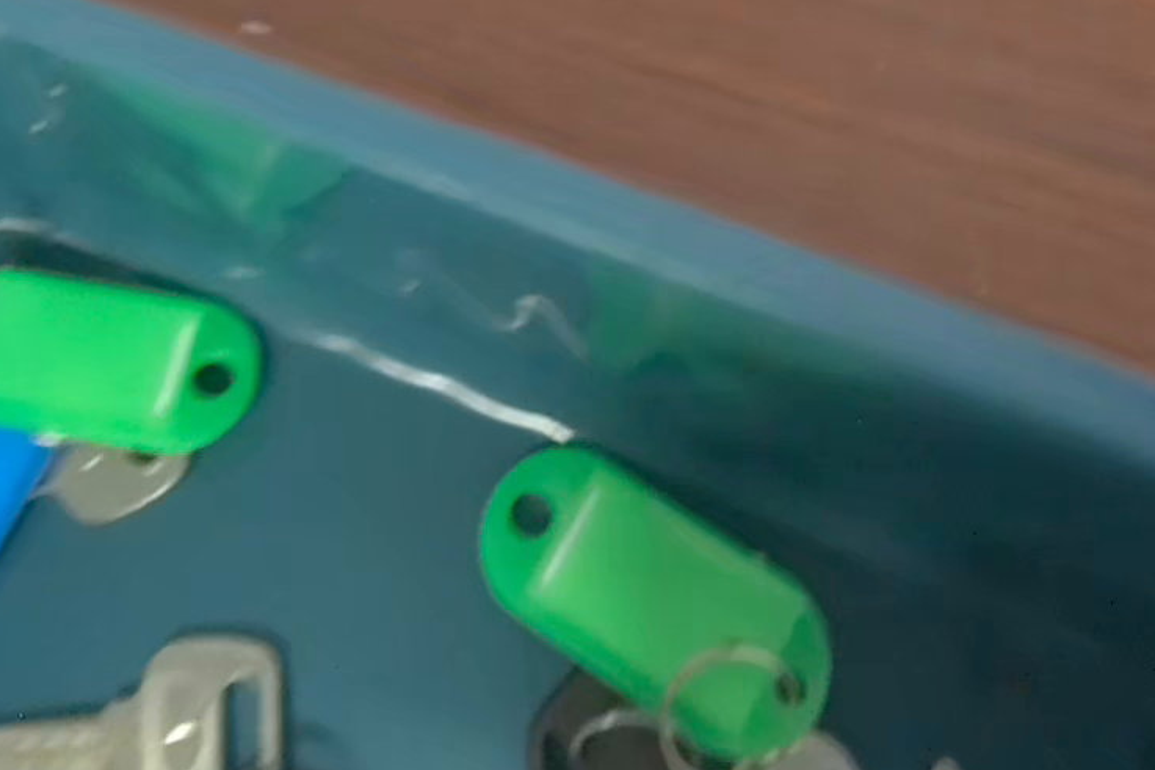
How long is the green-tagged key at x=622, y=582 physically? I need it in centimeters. 4.9cm.
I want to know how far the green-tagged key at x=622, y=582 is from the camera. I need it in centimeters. 14.0cm.
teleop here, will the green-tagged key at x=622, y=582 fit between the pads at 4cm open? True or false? True.
